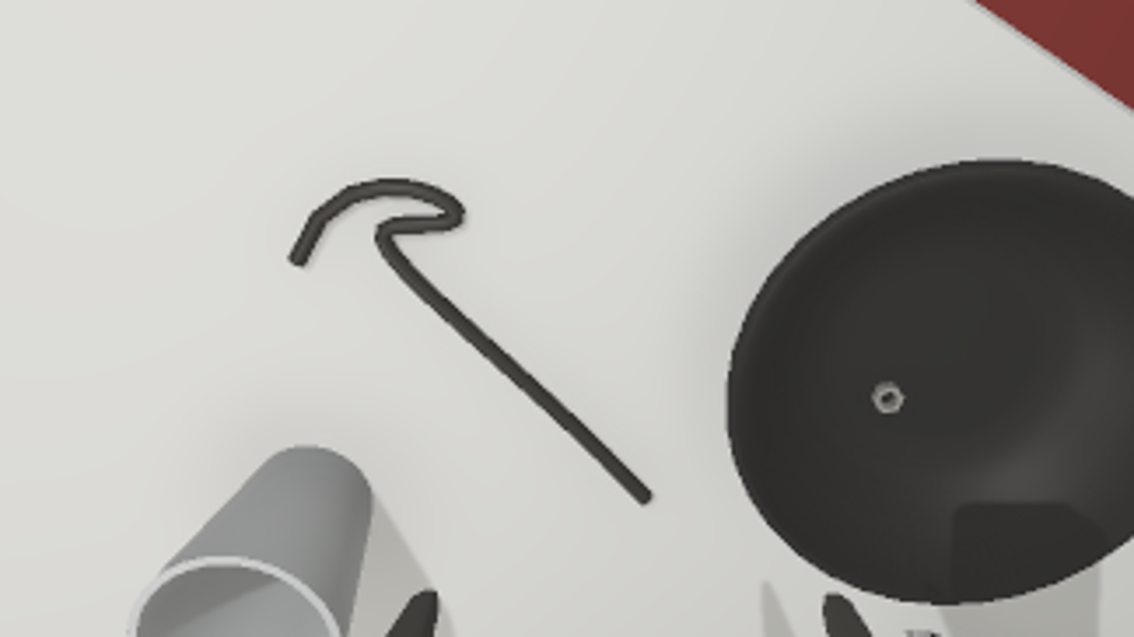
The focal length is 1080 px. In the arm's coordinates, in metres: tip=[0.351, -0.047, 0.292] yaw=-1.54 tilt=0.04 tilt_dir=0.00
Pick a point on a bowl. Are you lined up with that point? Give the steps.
Bowl: pixel (992, 369)
Going straight down, the gripper lands at: (634, 152)
Error right in the picture ~ 0.133 m
Error up in the picture ~ -0.078 m
Picture right, in the arm's axes = (cos(yaw), sin(yaw)) = (cos(-1.54), sin(-1.54)) = (0.031, -1.000)
Picture up, in the arm's axes = (-sin(yaw), cos(yaw)) = (1.000, 0.031)
Move = error right * picture right + error up * picture up = 0.133 * (0.031, -1.000) + (-0.078) * (1.000, 0.031) = (-0.074, -0.135) m
Target = tip + move = (0.351, -0.047) + (-0.074, -0.135) = (0.277, -0.182) m
Length of the move = sqrt((-0.074)**2 + (-0.135)**2) = 0.154 m
Lined up (within 0.02 m)? 0.154 >= 0.02, so no
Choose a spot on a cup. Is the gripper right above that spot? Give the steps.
Cup: pixel (246, 617)
Going straight down, the gripper lands at: (634, 152)
Error right in the picture ~ -0.136 m
Error up in the picture ~ -0.161 m
Picture right, in the arm's axes = (cos(yaw), sin(yaw)) = (cos(-1.54), sin(-1.54)) = (0.031, -1.000)
Picture up, in the arm's axes = (-sin(yaw), cos(yaw)) = (1.000, 0.031)
Move = error right * picture right + error up * picture up = -0.136 * (0.031, -1.000) + (-0.161) * (1.000, 0.031) = (-0.165, 0.131) m
Target = tip + move = (0.351, -0.047) + (-0.165, 0.131) = (0.186, 0.084) m
Length of the move = sqrt((-0.165)**2 + 0.131**2) = 0.211 m
Lined up (within 0.02 m)? 0.211 >= 0.02, so no
